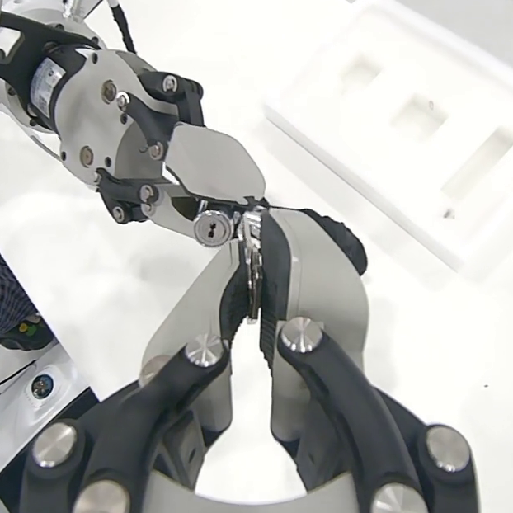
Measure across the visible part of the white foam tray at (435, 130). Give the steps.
True span ≈ 21.2 cm
Edge pixels: (362, 193), (479, 49)
Apparent span = √((479 - 362)² + (193 - 49)²) = 186 px
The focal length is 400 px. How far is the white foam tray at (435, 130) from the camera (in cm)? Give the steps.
Distance = focal length × true span / apparent span = 400 × 21.2 / 186 = 45.6 cm
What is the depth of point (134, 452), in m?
0.066
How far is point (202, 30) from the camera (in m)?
0.575
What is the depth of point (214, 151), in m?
0.191
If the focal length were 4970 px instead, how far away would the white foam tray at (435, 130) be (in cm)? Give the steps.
Distance = focal length × true span / apparent span = 4970 × 21.2 / 186 = 566.5 cm
